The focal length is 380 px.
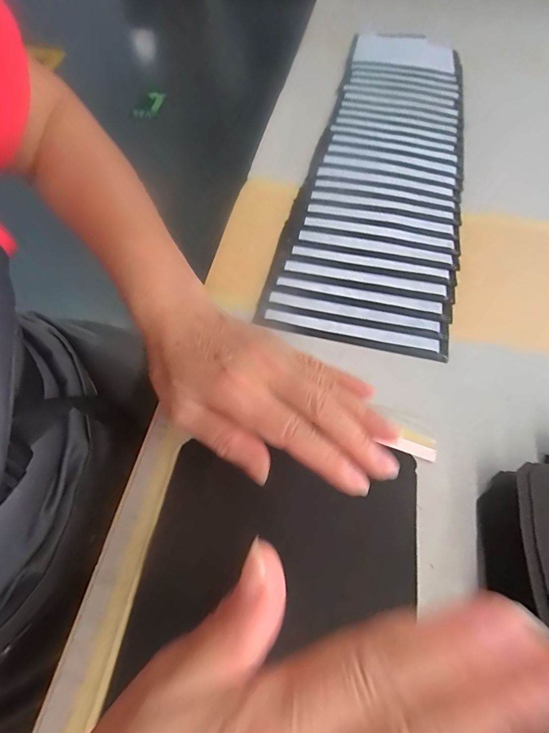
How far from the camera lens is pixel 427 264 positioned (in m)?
0.372

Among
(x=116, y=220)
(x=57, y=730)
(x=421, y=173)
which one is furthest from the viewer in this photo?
(x=421, y=173)

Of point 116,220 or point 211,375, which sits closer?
point 211,375

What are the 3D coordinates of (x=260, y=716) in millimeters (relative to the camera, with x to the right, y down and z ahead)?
(-4, 107, 116)

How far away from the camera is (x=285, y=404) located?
8.22 inches

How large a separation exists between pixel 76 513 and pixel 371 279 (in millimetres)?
333

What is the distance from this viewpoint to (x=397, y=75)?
56.2 centimetres

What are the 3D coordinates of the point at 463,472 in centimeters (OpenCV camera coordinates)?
(13.8, 7.7, 27.8)

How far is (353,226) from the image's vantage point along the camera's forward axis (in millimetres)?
395

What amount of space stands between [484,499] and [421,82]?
0.569m

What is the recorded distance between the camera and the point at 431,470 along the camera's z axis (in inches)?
11.03

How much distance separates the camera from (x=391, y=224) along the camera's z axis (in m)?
0.397

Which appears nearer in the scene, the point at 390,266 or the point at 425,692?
the point at 425,692

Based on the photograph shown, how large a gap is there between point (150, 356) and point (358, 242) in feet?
0.811

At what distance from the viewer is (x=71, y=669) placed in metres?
0.218

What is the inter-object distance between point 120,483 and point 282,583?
274 millimetres

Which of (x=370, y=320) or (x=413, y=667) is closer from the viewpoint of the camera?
(x=413, y=667)

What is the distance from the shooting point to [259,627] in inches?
5.01

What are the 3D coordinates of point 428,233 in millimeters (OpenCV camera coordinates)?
(159, -137, 392)

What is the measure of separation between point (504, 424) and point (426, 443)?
2.42 inches

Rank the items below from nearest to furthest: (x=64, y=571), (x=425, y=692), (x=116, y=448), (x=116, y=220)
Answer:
(x=425, y=692) < (x=116, y=220) < (x=64, y=571) < (x=116, y=448)

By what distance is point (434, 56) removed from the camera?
603 mm
